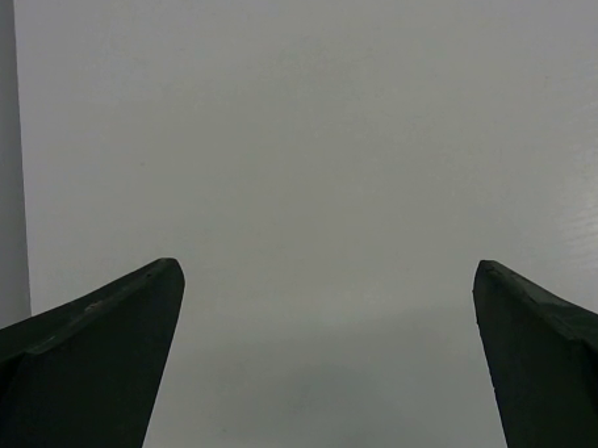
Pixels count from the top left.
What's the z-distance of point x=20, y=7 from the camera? Roughly 49.4 centimeters.
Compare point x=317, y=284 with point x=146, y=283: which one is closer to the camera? That's point x=146, y=283.
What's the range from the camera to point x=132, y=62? I'd say 42.7 centimeters.
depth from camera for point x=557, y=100 About 28.3 centimeters from the camera.
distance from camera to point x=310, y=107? It's roughly 35.2 centimeters from the lens.
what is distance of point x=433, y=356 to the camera Somewhere near 29.7 centimeters.
